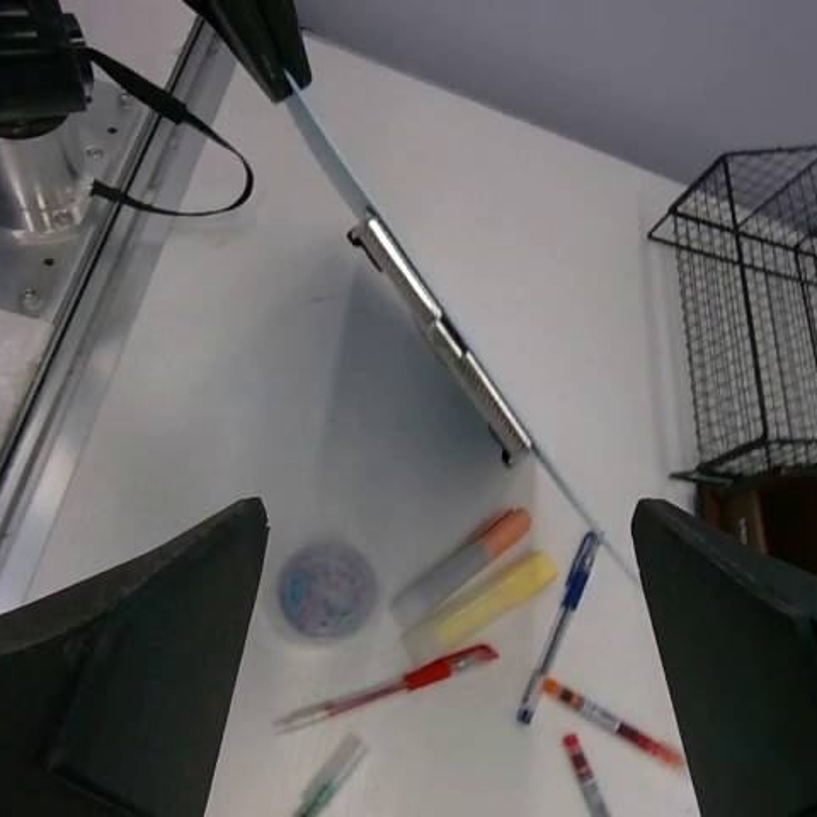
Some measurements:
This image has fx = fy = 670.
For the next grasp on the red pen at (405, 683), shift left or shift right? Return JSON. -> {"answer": "left"}
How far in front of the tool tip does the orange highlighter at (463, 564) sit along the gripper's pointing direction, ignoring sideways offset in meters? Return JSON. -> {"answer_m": 0.144}
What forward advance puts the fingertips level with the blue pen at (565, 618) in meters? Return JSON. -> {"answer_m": 0.125}
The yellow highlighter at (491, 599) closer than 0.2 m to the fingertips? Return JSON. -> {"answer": false}
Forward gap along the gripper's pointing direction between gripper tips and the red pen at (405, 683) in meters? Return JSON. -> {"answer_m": 0.073}
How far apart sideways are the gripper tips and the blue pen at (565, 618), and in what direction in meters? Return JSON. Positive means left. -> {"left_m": -0.081}
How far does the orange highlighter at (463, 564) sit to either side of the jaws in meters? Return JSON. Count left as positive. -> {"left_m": -0.008}
